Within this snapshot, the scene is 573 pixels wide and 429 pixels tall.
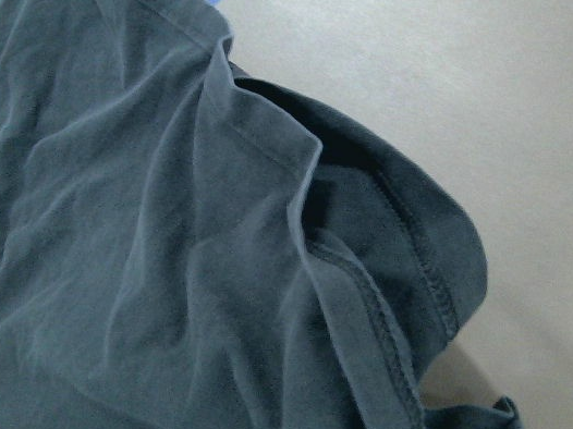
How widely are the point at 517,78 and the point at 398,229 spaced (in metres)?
0.11

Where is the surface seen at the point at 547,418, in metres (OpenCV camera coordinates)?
(0.101, 0.079, 0.198)

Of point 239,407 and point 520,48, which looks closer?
point 239,407

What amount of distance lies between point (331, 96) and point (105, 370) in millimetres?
182

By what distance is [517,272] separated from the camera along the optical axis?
21.7 cm

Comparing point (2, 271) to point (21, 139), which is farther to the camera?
point (21, 139)

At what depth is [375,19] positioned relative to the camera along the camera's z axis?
0.28 meters

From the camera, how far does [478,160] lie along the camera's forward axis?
23.7 centimetres

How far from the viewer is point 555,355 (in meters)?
0.20

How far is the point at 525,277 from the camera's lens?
0.22m

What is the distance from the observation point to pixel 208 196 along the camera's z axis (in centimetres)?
24.1

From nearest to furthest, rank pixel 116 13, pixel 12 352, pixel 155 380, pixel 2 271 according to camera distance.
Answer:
pixel 155 380, pixel 12 352, pixel 2 271, pixel 116 13

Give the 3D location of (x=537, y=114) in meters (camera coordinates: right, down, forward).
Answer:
(0.113, -0.045, 0.234)

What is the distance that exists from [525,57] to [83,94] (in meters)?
0.25

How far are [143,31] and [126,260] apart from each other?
0.14 m

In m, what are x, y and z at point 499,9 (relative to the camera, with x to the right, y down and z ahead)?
(0.105, -0.102, 0.256)

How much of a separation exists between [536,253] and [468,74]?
9.3 cm

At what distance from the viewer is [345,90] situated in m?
0.27

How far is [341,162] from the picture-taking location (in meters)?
0.20

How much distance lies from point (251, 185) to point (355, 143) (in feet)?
0.18

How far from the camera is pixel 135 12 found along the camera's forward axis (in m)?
0.31

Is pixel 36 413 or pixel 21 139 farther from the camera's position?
pixel 21 139

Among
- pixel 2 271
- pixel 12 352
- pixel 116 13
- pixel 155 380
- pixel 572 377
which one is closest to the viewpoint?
pixel 572 377
